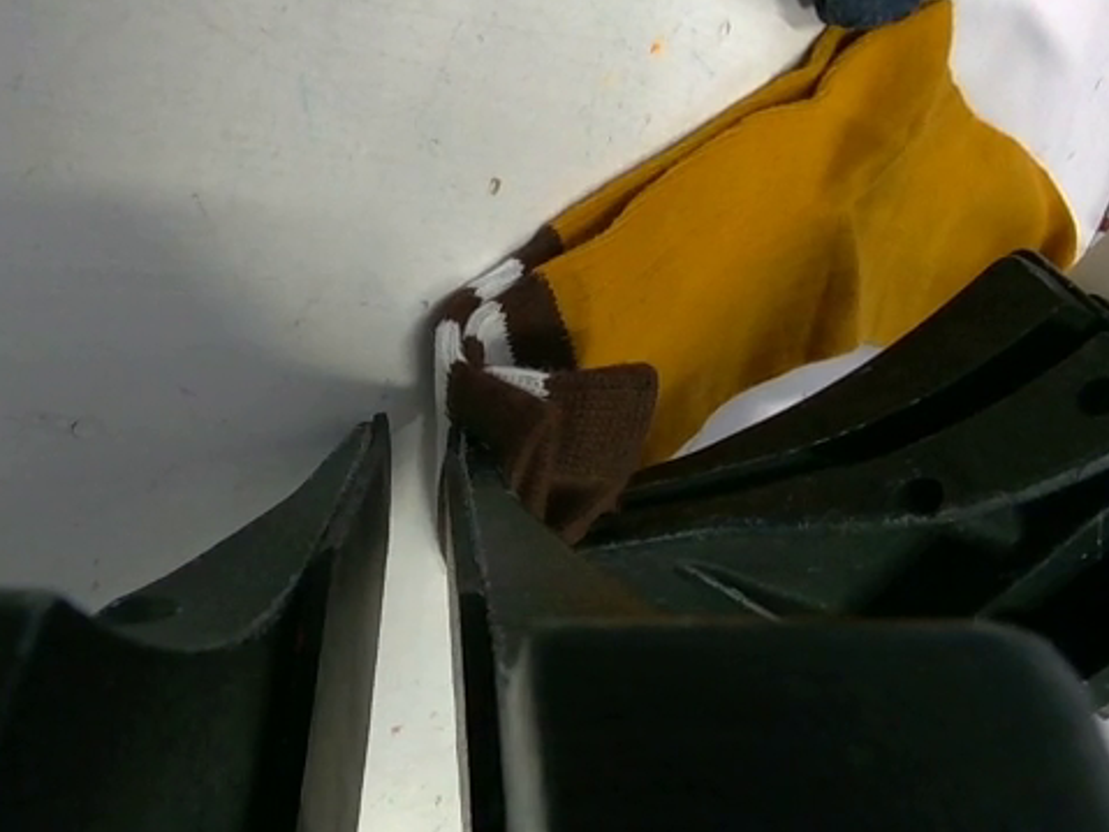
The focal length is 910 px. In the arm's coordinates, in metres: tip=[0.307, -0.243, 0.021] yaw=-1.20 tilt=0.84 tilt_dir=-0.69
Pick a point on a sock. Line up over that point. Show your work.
Sock: pixel (823, 214)
Spot straight below the gripper: (375, 418)
Offset right in the image ≈ 0.133 m
Offset up in the image ≈ 0.005 m
Image right, in the arm's axes = (cos(yaw), sin(yaw)) = (cos(-1.20), sin(-1.20)) = (0.362, -0.932)
Image up, in the arm's axes = (-sin(yaw), cos(yaw)) = (0.932, 0.362)
Move = offset right × image right + offset up × image up = 0.133 × (0.362, -0.932) + 0.005 × (0.932, 0.362) = (0.053, -0.122) m
Goal = tip + move = (0.307, -0.243) + (0.053, -0.122) = (0.360, -0.365) m
Length of the move = √(0.053² + (-0.122)²) = 0.133 m
Lined up before moving (within 0.02 m)? 0.133 ≥ 0.02, so no
